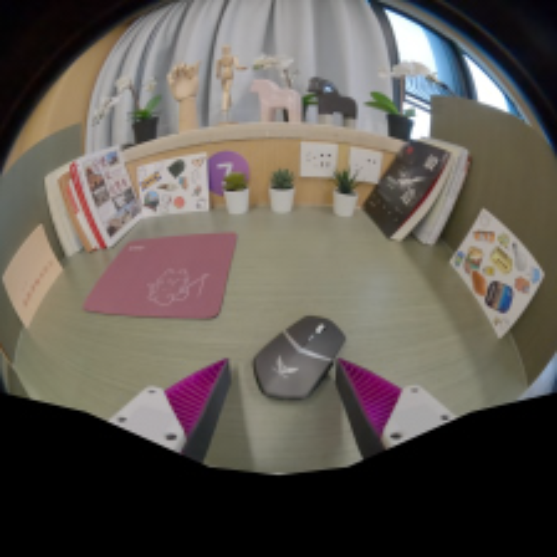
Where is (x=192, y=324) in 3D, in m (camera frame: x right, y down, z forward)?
(-0.104, 0.056, 0.245)

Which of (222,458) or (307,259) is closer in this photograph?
(222,458)

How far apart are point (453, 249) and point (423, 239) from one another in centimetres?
9.4

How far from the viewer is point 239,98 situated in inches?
24.35

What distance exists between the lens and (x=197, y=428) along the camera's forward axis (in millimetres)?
75

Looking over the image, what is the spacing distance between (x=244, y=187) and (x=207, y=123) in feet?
1.67

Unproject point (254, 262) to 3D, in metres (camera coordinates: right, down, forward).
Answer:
(-0.038, -0.025, 0.342)

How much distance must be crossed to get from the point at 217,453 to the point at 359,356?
173 mm

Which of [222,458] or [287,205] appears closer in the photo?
[222,458]

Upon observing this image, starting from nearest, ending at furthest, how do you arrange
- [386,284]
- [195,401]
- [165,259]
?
[195,401]
[386,284]
[165,259]

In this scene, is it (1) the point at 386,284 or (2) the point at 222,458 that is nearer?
(2) the point at 222,458

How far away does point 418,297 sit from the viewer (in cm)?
27.9

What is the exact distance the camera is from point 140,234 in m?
0.43

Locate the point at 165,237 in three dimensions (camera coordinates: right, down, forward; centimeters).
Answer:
(-24.0, -8.5, 41.1)

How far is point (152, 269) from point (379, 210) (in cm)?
49.1

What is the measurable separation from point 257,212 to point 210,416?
18.17 inches

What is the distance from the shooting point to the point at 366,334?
0.23 metres

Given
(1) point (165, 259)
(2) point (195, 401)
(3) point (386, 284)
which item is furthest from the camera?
(1) point (165, 259)

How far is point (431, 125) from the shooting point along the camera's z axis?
0.35 metres

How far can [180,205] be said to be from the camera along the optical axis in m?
0.50

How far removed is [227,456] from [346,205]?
1.637ft

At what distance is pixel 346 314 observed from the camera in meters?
0.26

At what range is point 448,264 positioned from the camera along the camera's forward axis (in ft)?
1.14
